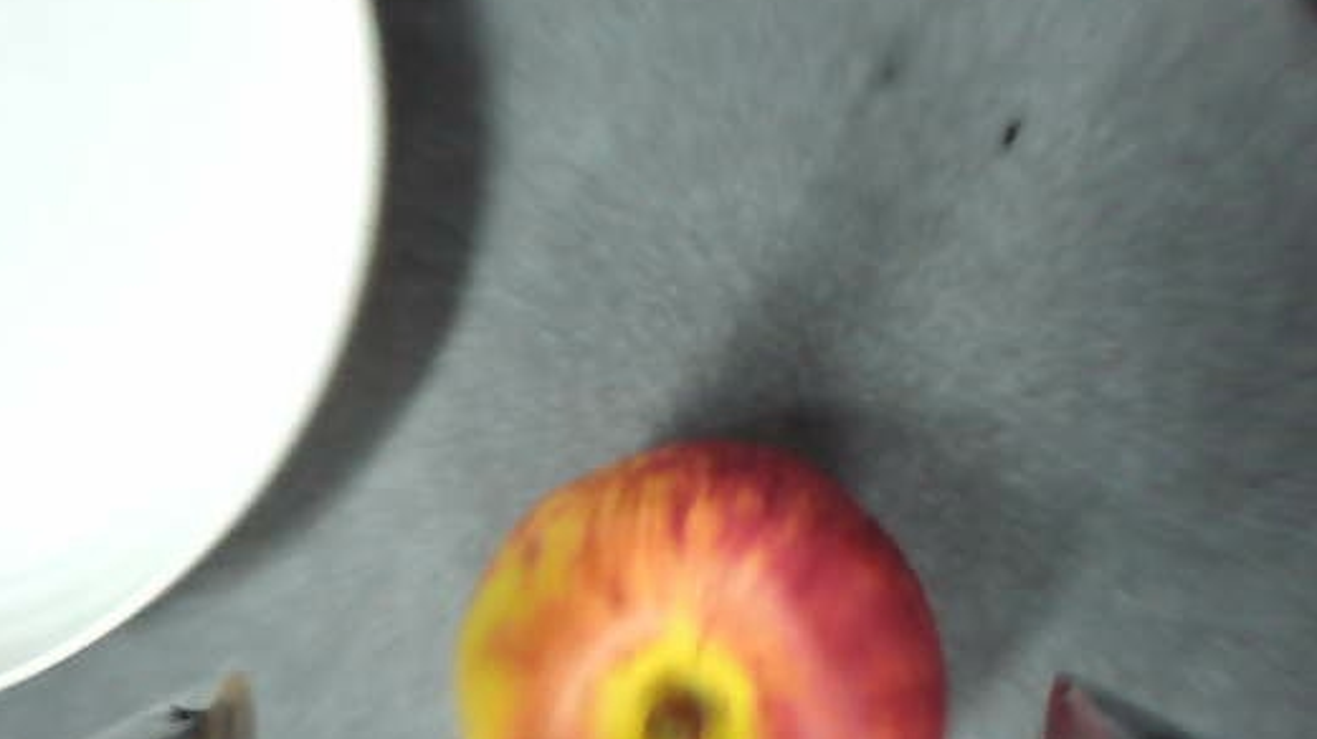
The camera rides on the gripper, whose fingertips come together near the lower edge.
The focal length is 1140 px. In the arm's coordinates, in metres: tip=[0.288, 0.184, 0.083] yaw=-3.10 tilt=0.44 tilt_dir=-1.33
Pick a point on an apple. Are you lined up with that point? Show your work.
Apple: pixel (700, 692)
Spot straight below the gripper: (664, 691)
Error right in the picture ≈ 0.004 m
Error up in the picture ≈ 0.000 m
Picture right, in the arm's axes = (cos(yaw), sin(yaw)) = (cos(-3.10), sin(-3.10)) = (-0.999, -0.042)
Picture up, in the arm's axes = (-sin(yaw), cos(yaw)) = (0.042, -0.999)
Move = error right · picture right + error up · picture up = 0.004 · (-0.999, -0.042) + 0.000 · (0.042, -0.999) = (-0.004, 0.000) m
New position = tip + move = (0.288, 0.184) + (-0.004, 0.000) = (0.284, 0.184) m
Distance to move = √((-0.004)² + 0.000²) = 0.004 m
Lined up (within 0.02 m)? 0.004 < 0.02, so yes
